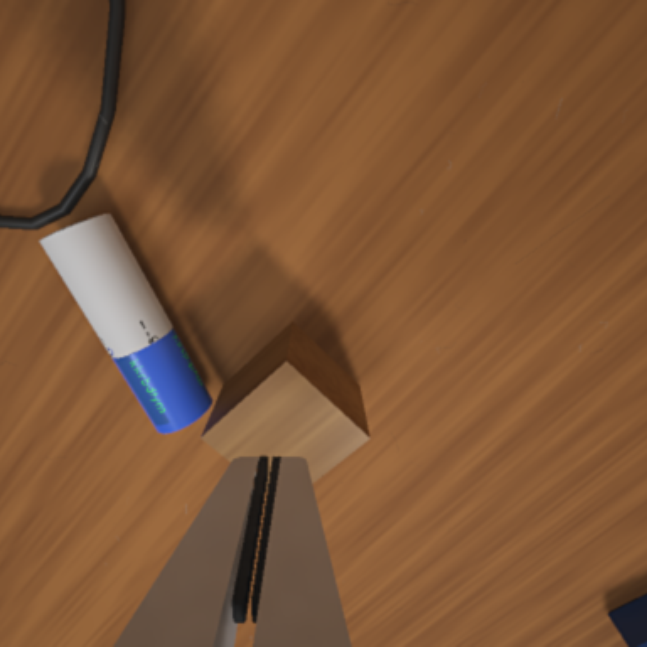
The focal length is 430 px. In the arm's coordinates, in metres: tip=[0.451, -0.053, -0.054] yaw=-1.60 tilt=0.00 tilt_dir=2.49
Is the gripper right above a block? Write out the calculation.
Block: at (288, 406)
Spot straight below the gripper: (279, 409)
Error right in the picture ~ 0.003 m
Error up in the picture ~ 0.000 m
Picture right, in the arm's axes = (cos(yaw), sin(yaw)) = (cos(-1.60), sin(-1.60)) = (-0.029, -1.000)
Picture up, in the arm's axes = (-sin(yaw), cos(yaw)) = (1.000, -0.029)
Move = error right * picture right + error up * picture up = 0.003 * (-0.029, -1.000) + 0.000 * (1.000, -0.029) = (0.000, -0.003) m
Target = tip + move = (0.451, -0.053) + (0.000, -0.003) = (0.451, -0.056) m
Length of the move = sqrt(0.000**2 + (-0.003)**2) = 0.003 m
Lined up (within 0.02 m)? 0.003 < 0.02, so yes
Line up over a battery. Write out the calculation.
Battery: at (128, 320)
Spot straight below the gripper: (279, 409)
Error right in the picture ~ -0.046 m
Error up in the picture ~ 0.022 m
Picture right, in the arm's axes = (cos(yaw), sin(yaw)) = (cos(-1.60), sin(-1.60)) = (-0.029, -1.000)
Picture up, in the arm's axes = (-sin(yaw), cos(yaw)) = (1.000, -0.029)
Move = error right * picture right + error up * picture up = -0.046 * (-0.029, -1.000) + 0.022 * (1.000, -0.029) = (0.023, 0.045) m
Target = tip + move = (0.451, -0.053) + (0.023, 0.045) = (0.474, -0.008) m
Length of the move = sqrt(0.023**2 + 0.045**2) = 0.051 m
Already lined up (within 0.02 m)? 0.051 >= 0.02, so no
